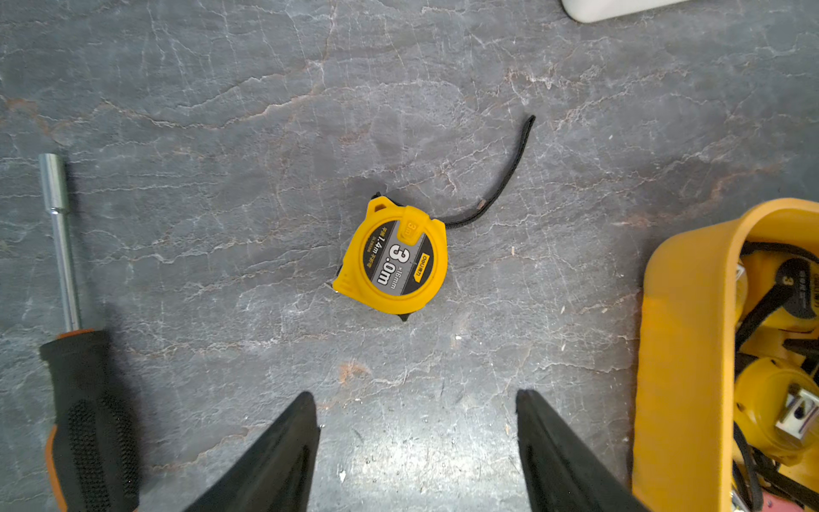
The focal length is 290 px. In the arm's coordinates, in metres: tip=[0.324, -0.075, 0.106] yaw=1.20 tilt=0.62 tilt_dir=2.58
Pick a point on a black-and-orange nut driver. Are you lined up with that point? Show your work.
Black-and-orange nut driver: at (85, 398)
Going straight down, the gripper lands at: (394, 351)
Gap right in the picture ≈ -0.159 m
Gap up in the picture ≈ -0.013 m
Picture right, in the arm's axes = (cos(yaw), sin(yaw)) = (cos(1.20), sin(1.20)) = (0.362, 0.932)
Picture up, in the arm's axes = (-sin(yaw), cos(yaw)) = (-0.932, 0.362)
Move = gap right * picture right + gap up * picture up = -0.159 * (0.362, 0.932) + (-0.013) * (-0.932, 0.362) = (-0.045, -0.153) m
Goal = tip + move = (0.324, -0.075) + (-0.045, -0.153) = (0.279, -0.228) m
Length of the move = sqrt((-0.045)^2 + (-0.153)^2) = 0.159 m
Lined up (within 0.02 m)? 0.159 >= 0.02, so no
